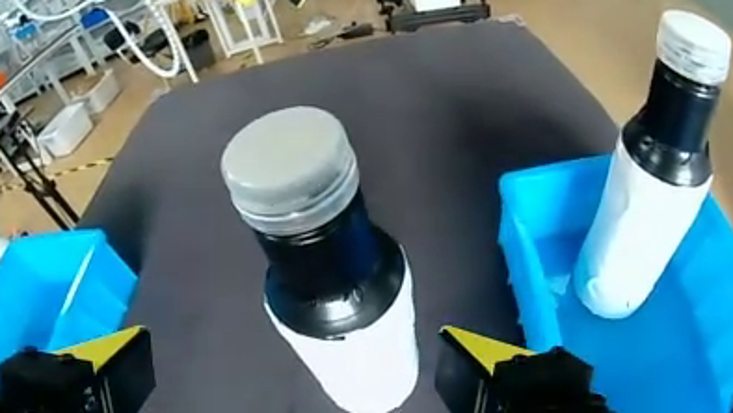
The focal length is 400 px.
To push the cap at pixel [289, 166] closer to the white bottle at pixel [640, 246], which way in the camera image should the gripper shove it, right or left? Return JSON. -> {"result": "right"}
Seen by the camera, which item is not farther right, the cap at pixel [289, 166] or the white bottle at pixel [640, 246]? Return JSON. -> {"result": "the cap"}
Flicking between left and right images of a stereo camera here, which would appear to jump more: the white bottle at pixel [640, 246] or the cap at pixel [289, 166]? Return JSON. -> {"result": "the cap"}
